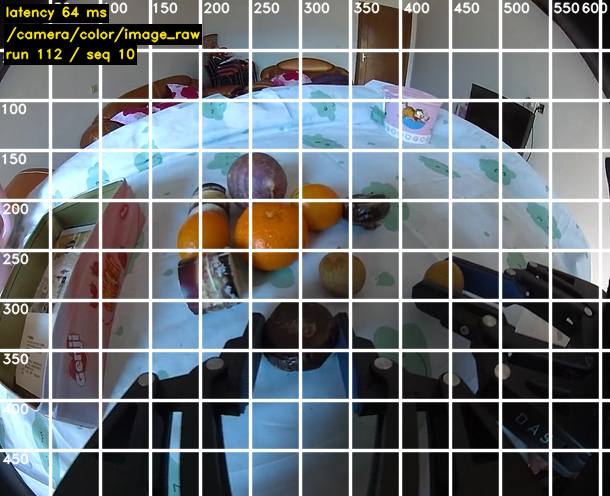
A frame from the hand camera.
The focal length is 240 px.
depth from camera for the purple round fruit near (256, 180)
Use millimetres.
155 millimetres
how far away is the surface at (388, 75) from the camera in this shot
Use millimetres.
2791 millimetres
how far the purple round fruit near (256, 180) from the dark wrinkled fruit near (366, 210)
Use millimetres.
79 millimetres
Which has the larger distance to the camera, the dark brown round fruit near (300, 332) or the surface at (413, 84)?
the surface at (413, 84)
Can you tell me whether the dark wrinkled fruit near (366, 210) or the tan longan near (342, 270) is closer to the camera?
the tan longan
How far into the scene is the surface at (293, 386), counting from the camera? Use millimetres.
105 millimetres
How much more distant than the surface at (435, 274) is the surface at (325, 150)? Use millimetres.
151 millimetres
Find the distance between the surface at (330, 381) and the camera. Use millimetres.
106 millimetres
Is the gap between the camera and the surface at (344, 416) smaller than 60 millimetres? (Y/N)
N
